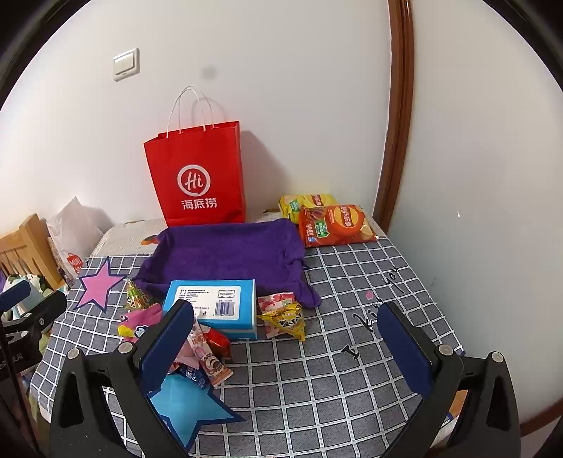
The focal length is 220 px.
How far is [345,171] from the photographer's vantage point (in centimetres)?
65.3

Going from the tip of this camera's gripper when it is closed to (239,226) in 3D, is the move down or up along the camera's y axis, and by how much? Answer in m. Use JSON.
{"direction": "up", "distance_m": 0.070}

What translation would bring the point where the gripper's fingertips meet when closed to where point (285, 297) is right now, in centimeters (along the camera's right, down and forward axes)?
(-0.2, 6.6, 24.4)

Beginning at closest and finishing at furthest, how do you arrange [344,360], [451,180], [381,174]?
1. [344,360]
2. [451,180]
3. [381,174]

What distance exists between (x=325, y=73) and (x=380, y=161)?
341 mm

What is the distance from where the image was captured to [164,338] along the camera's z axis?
0.251 ft

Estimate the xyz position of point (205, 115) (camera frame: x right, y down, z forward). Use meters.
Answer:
(-0.214, -0.332, 0.481)

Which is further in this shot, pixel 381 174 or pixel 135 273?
pixel 381 174

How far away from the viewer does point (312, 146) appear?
589 millimetres

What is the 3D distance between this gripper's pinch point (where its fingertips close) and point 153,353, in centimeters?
8.4

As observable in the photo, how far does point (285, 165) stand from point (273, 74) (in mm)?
272

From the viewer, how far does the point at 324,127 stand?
0.559 metres

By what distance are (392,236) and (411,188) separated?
0.205 metres

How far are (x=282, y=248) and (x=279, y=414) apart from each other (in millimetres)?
350

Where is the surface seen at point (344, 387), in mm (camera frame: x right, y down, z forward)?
(86, 215, 254)

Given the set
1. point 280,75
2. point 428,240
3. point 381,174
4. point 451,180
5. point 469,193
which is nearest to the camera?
point 469,193

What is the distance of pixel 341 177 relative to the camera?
0.664 meters

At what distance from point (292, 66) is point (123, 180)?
0.604 meters

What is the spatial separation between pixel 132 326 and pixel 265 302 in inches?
9.14

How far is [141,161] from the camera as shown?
1.678 feet

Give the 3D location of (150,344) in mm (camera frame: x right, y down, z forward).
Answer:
(-55, 42, 67)

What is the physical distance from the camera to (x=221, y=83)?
43.8 centimetres

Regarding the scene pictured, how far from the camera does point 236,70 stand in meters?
0.422

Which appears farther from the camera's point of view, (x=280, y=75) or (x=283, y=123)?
(x=283, y=123)

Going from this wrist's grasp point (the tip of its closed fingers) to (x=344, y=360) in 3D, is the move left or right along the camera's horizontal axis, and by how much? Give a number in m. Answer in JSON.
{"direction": "right", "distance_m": 0.091}

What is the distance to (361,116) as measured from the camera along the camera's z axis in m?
0.547

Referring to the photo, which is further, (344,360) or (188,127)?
(188,127)
